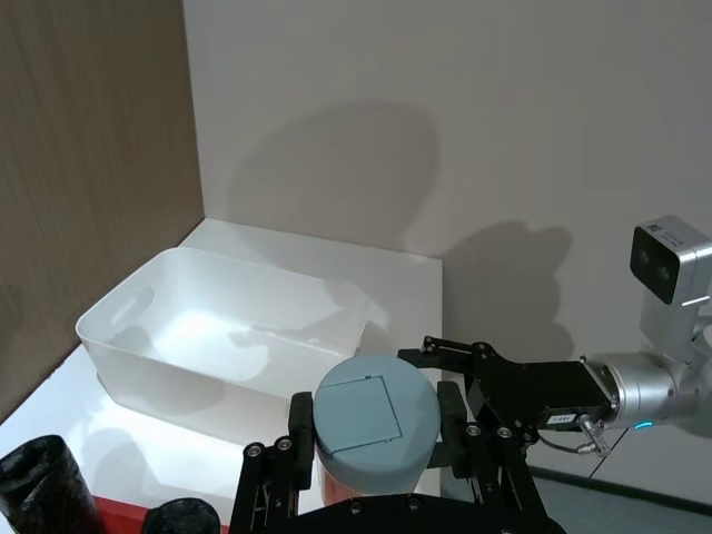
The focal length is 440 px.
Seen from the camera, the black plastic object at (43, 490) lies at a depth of 293mm.
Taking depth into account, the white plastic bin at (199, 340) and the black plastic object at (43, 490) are 332mm apart.
